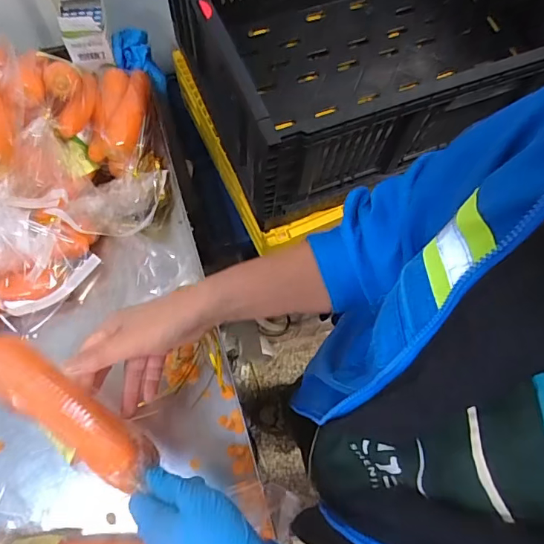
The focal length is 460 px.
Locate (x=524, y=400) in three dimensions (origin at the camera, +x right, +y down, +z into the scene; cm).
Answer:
(12.9, 6.4, 23.4)

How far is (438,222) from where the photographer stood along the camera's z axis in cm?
32.3

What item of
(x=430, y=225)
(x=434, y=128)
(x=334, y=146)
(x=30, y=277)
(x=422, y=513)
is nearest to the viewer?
(x=422, y=513)

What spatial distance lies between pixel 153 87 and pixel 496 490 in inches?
25.62

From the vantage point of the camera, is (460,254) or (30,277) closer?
(460,254)

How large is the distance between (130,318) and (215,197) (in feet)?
1.525

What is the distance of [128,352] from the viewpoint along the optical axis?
0.393m

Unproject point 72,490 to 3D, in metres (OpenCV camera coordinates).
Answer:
(-0.216, 0.236, 0.521)

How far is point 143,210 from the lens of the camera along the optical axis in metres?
0.569

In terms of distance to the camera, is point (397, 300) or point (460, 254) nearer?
point (460, 254)

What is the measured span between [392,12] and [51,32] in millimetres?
600

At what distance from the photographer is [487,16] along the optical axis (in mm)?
787

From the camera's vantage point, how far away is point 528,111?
25.8 centimetres

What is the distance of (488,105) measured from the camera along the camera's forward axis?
59.2cm

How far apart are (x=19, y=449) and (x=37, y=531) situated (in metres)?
0.086

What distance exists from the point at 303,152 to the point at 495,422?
350 millimetres

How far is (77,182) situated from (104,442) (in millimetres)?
321

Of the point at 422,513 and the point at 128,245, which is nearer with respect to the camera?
the point at 422,513

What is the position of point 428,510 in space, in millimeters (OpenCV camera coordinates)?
(99, 149, 296)

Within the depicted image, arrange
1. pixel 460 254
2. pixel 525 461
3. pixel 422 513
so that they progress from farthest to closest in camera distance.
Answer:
pixel 422 513 > pixel 460 254 > pixel 525 461

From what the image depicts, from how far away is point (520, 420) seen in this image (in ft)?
0.776

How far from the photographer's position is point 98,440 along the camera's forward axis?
1.280 feet

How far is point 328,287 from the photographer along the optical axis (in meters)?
0.423
